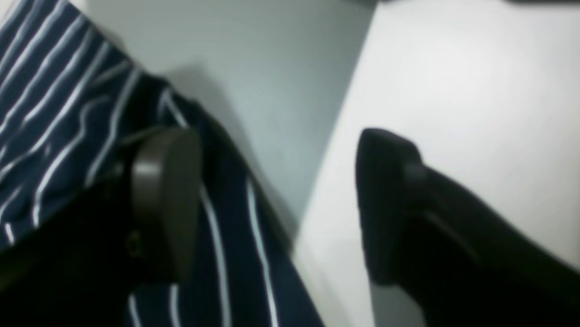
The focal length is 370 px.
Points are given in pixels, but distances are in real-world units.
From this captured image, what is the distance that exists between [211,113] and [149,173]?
12.1 centimetres

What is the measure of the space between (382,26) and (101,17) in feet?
0.67

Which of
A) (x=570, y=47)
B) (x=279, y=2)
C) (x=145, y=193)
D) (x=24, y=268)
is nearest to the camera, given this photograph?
(x=24, y=268)

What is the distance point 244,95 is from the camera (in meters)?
0.19

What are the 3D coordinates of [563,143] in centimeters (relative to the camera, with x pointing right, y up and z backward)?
(9.5, 0.7, -13.3)

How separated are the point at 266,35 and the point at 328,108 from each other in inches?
2.26

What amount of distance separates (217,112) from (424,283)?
0.15m

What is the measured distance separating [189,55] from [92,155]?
3.28 inches

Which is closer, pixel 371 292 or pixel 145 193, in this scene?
pixel 145 193

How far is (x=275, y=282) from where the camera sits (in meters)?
0.16

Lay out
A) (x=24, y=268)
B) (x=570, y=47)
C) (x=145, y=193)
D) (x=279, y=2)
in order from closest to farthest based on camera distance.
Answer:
(x=24, y=268) → (x=145, y=193) → (x=570, y=47) → (x=279, y=2)

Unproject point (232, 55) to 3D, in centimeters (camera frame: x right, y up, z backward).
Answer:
(-3.2, 5.9, -20.4)

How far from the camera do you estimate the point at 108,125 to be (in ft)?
0.72

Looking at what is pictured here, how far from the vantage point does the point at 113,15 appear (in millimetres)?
257

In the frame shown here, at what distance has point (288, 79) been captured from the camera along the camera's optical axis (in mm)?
186

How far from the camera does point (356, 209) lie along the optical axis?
6.10 inches

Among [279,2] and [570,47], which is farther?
[279,2]

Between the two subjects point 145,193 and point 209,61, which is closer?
point 145,193

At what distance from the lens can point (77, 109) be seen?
0.781 ft

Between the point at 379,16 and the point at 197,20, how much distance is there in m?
0.11

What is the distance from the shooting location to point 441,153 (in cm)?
14.8

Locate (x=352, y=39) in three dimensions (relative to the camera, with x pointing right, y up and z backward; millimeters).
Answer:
(29, 58, -178)

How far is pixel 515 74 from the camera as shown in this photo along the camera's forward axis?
0.14 m
